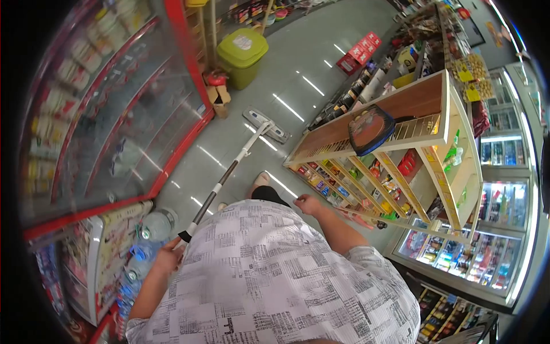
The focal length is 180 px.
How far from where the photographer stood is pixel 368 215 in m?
1.29

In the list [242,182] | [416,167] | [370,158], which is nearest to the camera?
[416,167]

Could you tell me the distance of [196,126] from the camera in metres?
1.21

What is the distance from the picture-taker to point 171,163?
4.282 ft

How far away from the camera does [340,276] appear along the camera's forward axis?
0.22 meters

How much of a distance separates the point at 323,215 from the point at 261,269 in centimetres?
40.7

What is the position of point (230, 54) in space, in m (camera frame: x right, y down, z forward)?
(-0.391, -0.810, 0.955)

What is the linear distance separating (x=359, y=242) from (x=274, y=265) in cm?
36.2

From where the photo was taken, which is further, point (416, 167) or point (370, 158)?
point (370, 158)

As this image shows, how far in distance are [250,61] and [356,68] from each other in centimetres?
133.7

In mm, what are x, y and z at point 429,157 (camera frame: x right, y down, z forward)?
(428, -47, 402)

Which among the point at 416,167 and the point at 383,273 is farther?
the point at 416,167

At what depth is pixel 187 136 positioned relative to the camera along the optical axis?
4.004ft

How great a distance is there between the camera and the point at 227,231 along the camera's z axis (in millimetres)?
310

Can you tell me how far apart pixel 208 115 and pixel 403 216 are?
5.086ft

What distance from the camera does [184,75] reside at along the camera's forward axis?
0.70 meters

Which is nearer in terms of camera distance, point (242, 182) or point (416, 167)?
point (416, 167)

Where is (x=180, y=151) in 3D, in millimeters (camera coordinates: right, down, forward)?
(-906, -189, 1292)

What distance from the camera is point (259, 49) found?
3.220 ft

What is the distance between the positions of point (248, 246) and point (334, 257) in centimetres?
15.3

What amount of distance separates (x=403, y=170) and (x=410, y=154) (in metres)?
0.08

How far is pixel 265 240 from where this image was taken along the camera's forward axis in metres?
0.30

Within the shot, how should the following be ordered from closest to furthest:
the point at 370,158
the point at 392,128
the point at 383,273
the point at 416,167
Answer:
the point at 383,273
the point at 392,128
the point at 416,167
the point at 370,158
